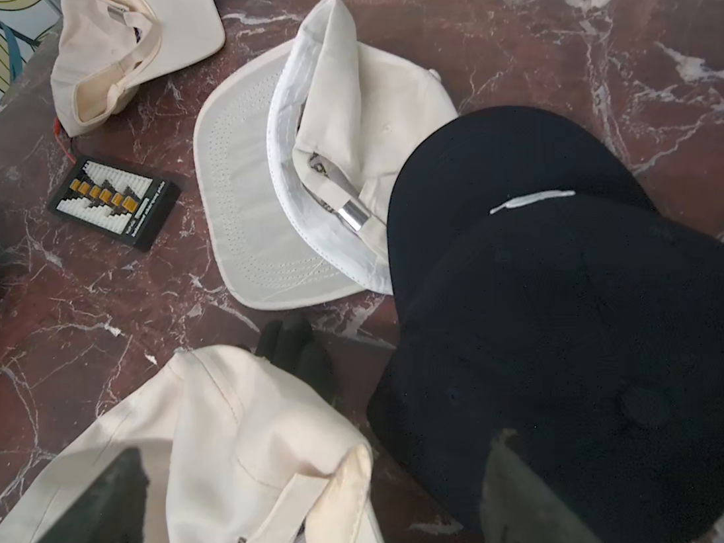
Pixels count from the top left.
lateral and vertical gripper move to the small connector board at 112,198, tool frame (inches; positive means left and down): 8, 4
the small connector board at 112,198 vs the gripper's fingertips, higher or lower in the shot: higher
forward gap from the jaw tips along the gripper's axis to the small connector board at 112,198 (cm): 34
